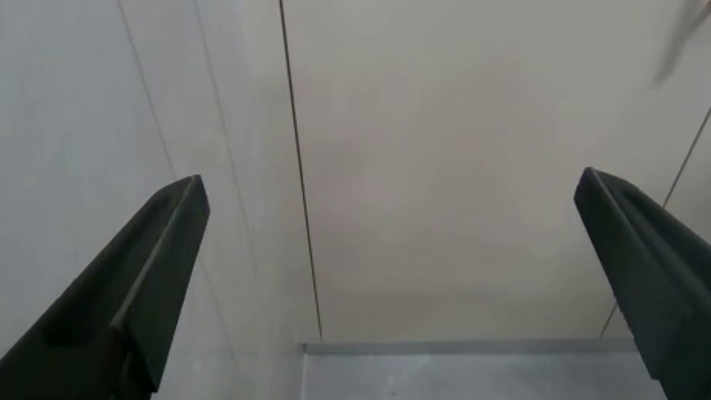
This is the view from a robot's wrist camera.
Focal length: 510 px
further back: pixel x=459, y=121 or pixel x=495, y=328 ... Pixel x=495, y=328.
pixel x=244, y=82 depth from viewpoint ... 43.0 centimetres.
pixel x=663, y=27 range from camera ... 40.9 centimetres.
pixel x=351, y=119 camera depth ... 48.1 centimetres.
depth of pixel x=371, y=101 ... 46.6 centimetres.
